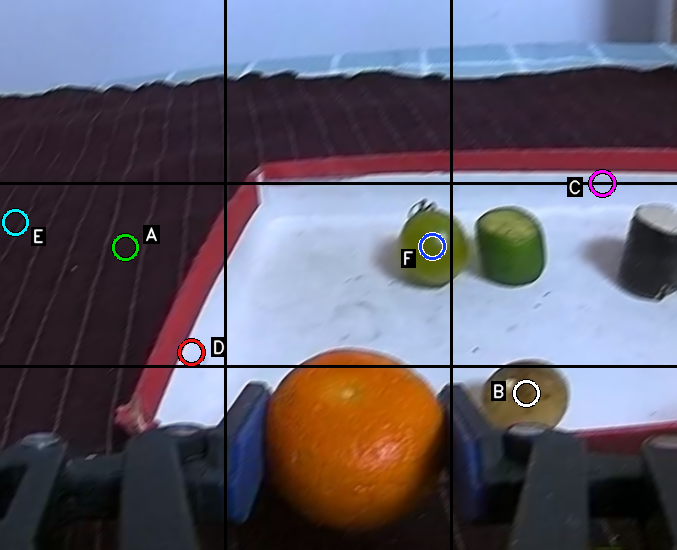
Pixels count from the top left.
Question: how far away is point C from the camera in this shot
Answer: About 33.6 cm.

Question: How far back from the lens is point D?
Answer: About 25.7 cm.

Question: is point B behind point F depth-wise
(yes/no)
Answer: No.

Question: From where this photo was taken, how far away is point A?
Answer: About 36.4 cm.

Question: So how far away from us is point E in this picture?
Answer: About 40.9 cm.

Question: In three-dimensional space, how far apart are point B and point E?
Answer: About 35.7 cm.

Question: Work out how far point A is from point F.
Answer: About 18.2 cm.

